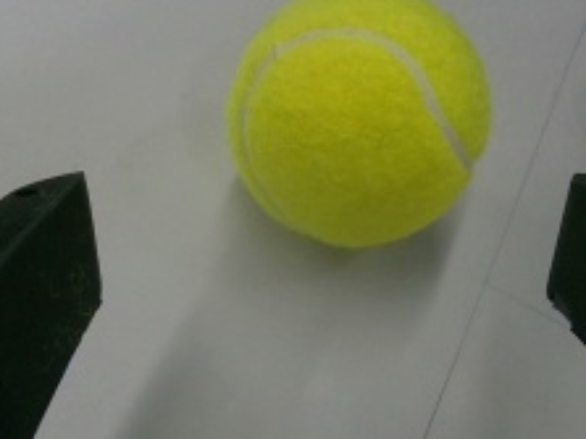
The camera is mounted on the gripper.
**Question:** I want the one farther from the camera, the surface at (132, 377) or the surface at (106, 156).
**Answer:** the surface at (106, 156)

**Question:** Checking: how far is the surface at (177, 193) from my camera right now?
**Answer:** roughly 6.8 in

**Question:** How far does the surface at (132, 377) sit from the surface at (271, 243)?
**Answer:** roughly 2.1 in

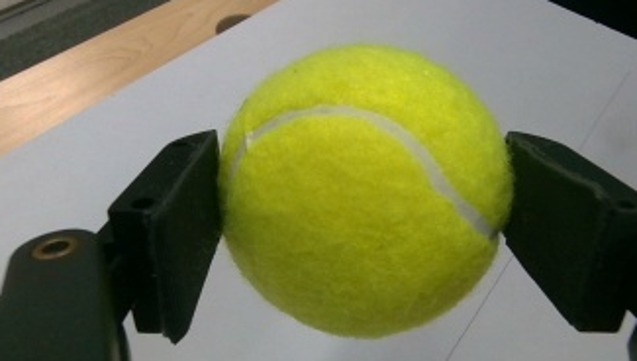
**Question:** I want the one farther from the camera, the surface at (102, 91) or the surface at (36, 18).
**Answer:** the surface at (36, 18)

**Question:** Checking: how far is the surface at (130, 16) from my camera right now?
**Answer:** roughly 62.9 in

**Question:** How far does the surface at (532, 189) sit from the surface at (130, 16)?
**Answer:** roughly 70.0 in

